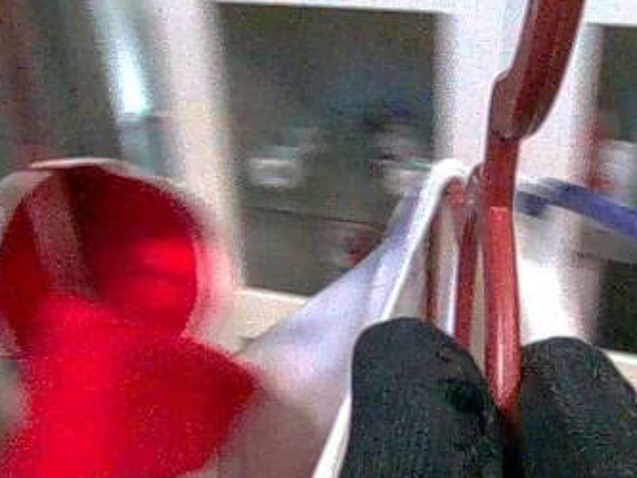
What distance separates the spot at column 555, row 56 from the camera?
about 8.5 centimetres

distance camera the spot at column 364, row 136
about 89.8 centimetres

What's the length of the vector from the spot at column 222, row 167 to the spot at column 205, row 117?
about 5.4 centimetres

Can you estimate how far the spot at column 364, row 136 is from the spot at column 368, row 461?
about 84.3 centimetres

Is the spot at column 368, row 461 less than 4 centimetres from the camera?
no

